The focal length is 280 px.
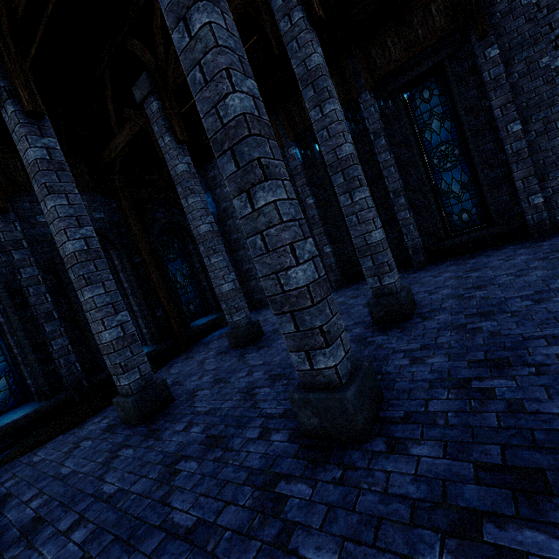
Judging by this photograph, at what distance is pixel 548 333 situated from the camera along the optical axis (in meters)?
3.18

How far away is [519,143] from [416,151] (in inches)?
96.2

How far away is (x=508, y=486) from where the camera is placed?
1766 millimetres

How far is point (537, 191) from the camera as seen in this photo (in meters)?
7.26

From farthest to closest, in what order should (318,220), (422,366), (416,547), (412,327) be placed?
(318,220) > (412,327) > (422,366) > (416,547)

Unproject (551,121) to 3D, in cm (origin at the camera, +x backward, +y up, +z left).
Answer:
(-686, 387, -668)

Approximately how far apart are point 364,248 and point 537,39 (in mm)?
7007

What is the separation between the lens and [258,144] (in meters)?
2.52

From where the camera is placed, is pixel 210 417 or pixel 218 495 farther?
pixel 210 417

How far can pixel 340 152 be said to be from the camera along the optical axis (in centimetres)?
502

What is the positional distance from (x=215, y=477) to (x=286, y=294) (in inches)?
79.1

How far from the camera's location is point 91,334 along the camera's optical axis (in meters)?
7.61

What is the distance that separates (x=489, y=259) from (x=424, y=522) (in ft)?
23.6

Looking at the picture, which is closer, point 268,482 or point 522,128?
point 268,482

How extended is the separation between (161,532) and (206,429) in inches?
57.4

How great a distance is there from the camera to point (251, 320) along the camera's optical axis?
7.66m

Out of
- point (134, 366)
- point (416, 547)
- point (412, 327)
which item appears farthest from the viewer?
point (134, 366)

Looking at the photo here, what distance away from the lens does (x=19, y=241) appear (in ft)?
23.2

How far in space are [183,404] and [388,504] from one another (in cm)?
401

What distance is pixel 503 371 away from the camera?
283 cm

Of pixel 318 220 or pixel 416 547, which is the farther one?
pixel 318 220

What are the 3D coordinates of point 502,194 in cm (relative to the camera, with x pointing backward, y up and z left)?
(-784, 239, -626)

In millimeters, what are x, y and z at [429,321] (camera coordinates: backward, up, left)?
(-4680, -709, -2508)
